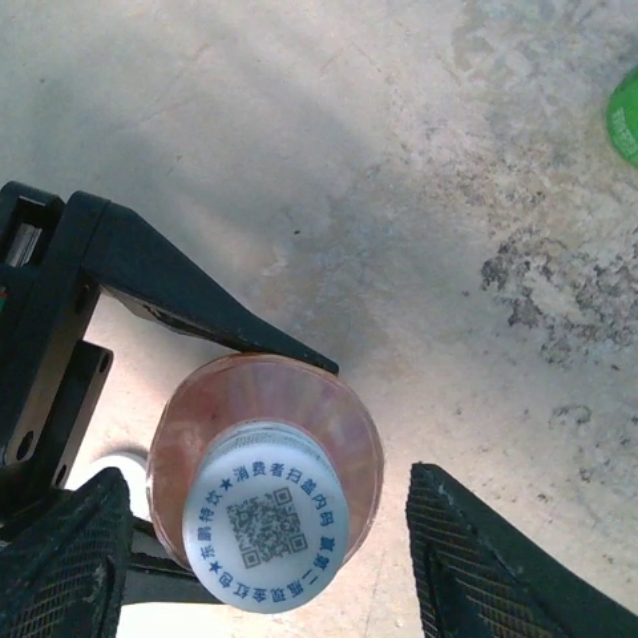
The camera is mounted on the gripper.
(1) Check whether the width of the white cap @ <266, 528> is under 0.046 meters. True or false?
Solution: true
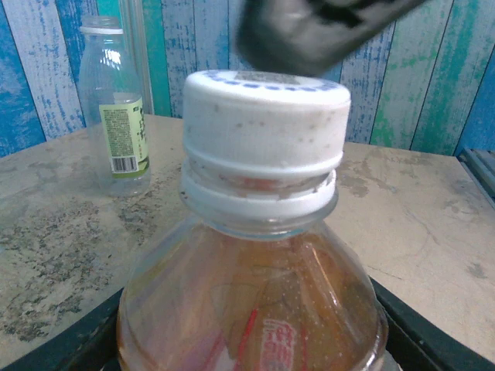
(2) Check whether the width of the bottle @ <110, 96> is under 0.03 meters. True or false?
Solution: false
